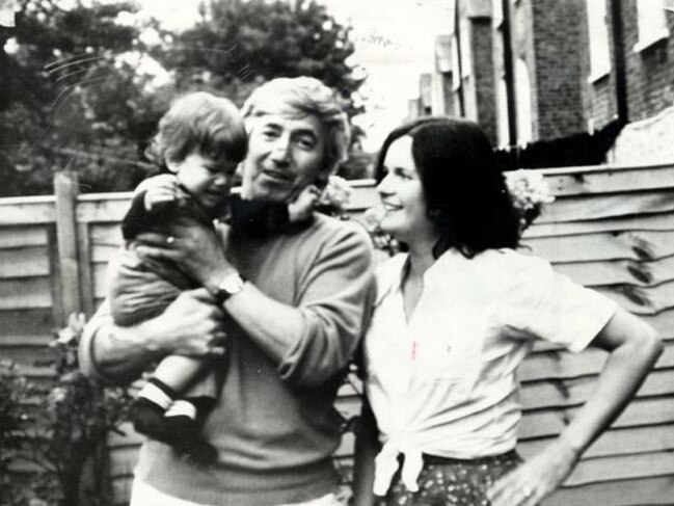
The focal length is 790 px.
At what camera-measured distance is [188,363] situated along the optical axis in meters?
1.09

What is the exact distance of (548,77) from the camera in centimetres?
190

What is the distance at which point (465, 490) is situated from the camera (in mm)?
1138

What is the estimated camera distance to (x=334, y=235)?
1.15 m

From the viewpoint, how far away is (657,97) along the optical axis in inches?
67.8

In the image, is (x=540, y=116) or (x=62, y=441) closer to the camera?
(x=540, y=116)

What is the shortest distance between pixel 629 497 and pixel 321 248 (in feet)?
4.55

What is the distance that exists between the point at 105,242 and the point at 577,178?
1.13 metres

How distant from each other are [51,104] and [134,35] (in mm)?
205

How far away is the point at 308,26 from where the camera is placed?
1538 mm

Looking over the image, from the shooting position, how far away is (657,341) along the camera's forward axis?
1.12 meters

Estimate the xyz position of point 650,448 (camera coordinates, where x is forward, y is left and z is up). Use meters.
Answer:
(1.99, -0.78, -0.49)

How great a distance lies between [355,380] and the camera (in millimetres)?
1957

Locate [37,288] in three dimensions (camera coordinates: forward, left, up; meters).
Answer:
(1.89, 0.71, -0.08)

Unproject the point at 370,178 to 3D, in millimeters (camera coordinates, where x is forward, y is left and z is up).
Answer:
(1768, -74, 166)

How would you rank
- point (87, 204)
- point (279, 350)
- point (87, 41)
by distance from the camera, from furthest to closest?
point (87, 204) → point (87, 41) → point (279, 350)

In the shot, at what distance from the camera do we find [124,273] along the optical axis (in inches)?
44.1

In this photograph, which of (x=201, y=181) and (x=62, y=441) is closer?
(x=201, y=181)

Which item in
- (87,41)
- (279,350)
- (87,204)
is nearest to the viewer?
(279,350)

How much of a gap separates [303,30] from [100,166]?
47 centimetres

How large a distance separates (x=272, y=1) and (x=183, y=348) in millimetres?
738

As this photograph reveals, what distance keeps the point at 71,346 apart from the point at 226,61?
0.84 meters
